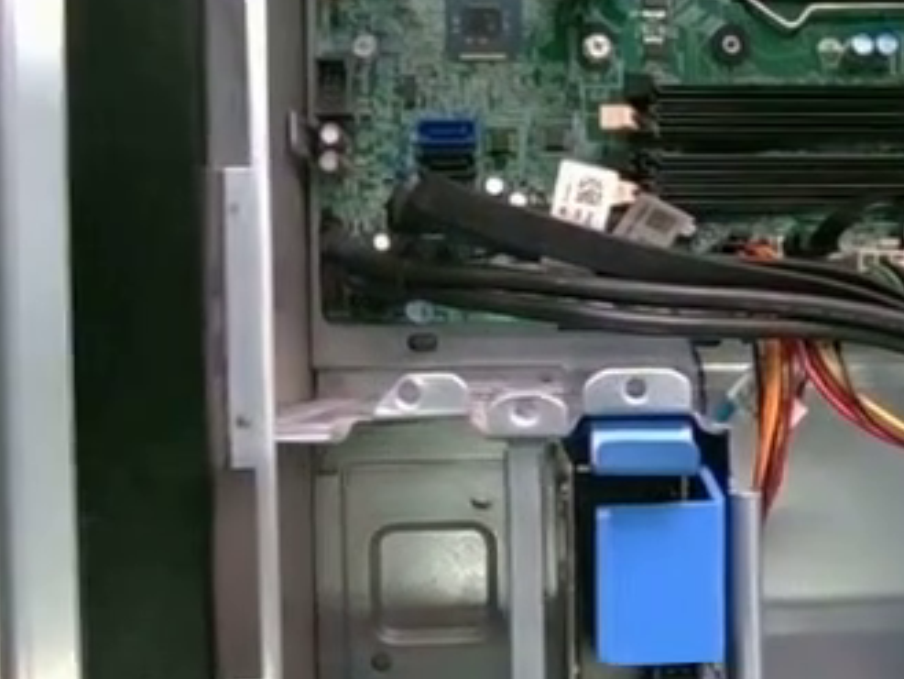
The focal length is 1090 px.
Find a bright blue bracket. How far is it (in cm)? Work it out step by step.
Pixel: (658, 548)
Opposite edges: (655, 418), (665, 662)
Apparent size = sqrt((665 - 655)**2 + (662 - 418)**2) = 244 px
Real size ~ 3.9 cm
Depth = focal length * real size / apparent size = 1090 * 3.9 / 244 = 17.4 cm
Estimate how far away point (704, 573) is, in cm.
17.6
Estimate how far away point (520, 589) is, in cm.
17.7
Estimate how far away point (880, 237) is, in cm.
31.0
